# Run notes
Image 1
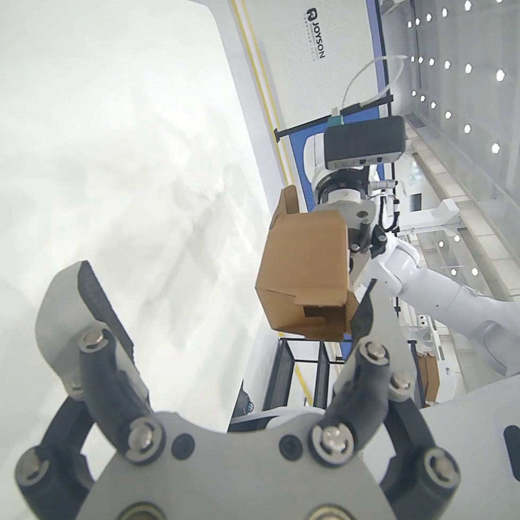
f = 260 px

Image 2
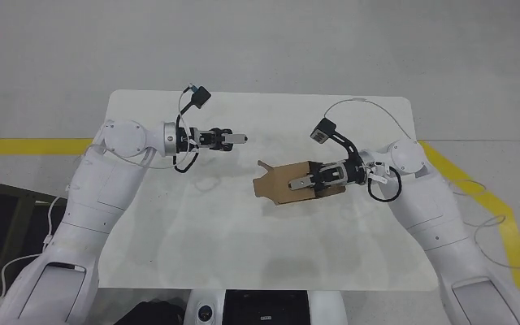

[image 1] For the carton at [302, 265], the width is 81 mm.
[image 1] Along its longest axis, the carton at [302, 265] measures 136 mm.
